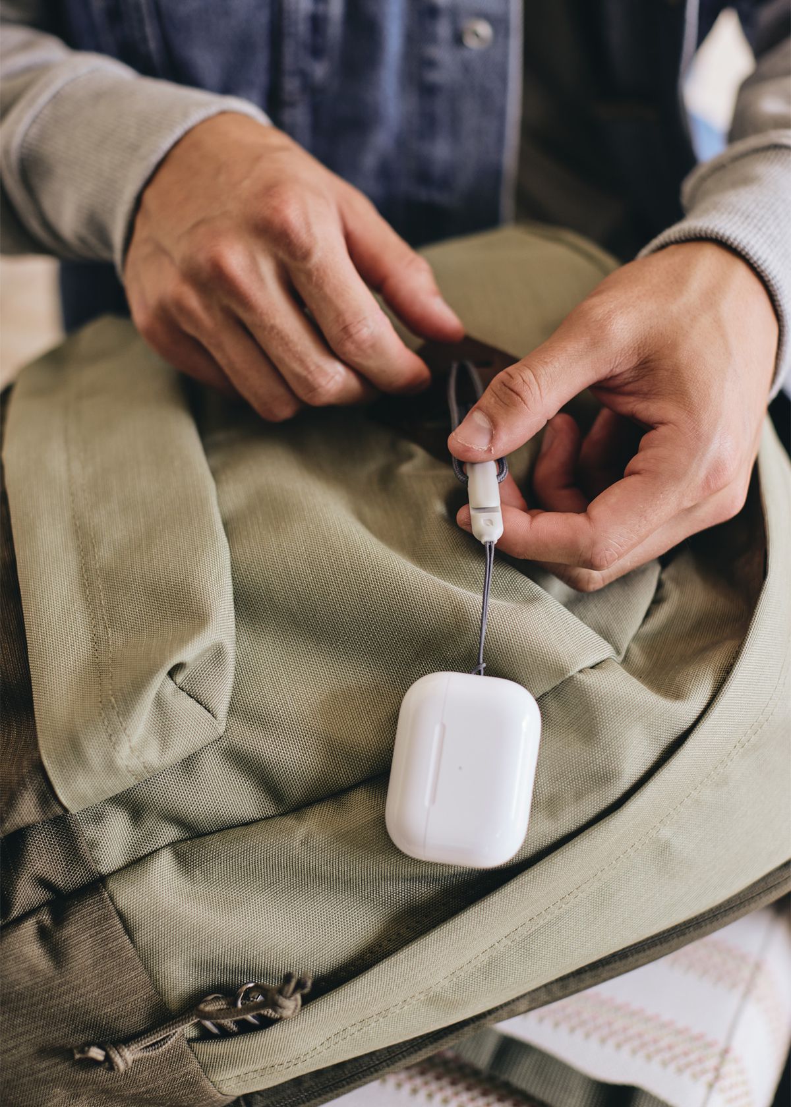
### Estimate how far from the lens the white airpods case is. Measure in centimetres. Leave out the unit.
33.2

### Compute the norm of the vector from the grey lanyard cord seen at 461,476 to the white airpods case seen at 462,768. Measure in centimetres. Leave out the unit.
9.8

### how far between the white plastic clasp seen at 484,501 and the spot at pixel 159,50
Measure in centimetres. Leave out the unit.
32.4

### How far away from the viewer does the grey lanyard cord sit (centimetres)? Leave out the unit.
37.0

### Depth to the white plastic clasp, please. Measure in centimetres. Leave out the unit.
35.7

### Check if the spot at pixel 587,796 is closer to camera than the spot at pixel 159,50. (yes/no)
Yes.

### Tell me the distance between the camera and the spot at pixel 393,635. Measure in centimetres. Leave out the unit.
35.4

